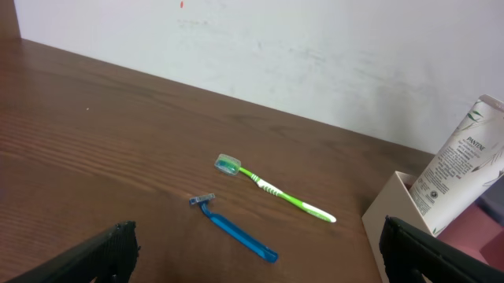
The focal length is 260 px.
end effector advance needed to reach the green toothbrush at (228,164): 0.251 meters
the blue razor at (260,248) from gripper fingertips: 0.200 meters
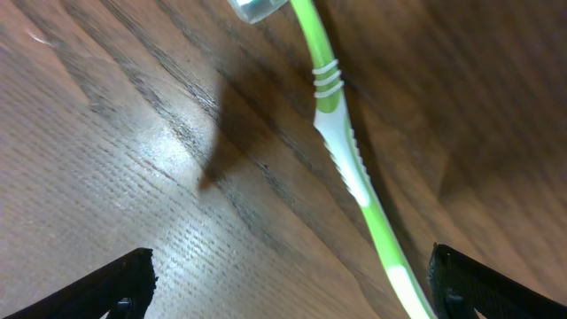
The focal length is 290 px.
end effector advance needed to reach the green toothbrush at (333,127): 0.024 meters
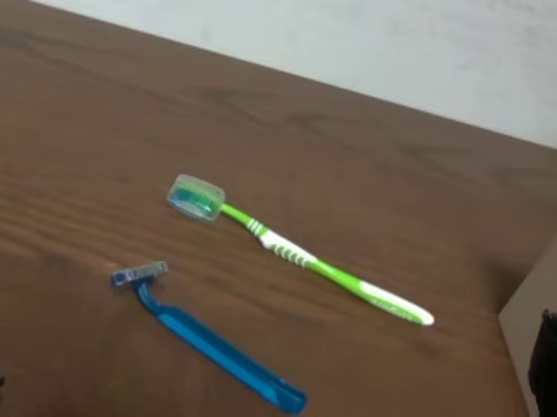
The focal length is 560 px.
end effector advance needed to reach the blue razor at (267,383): 0.128 meters
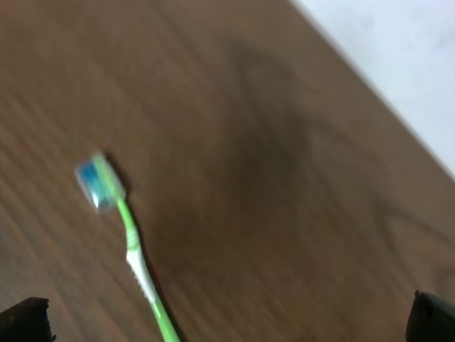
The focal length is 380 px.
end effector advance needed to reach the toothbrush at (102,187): 0.162 meters
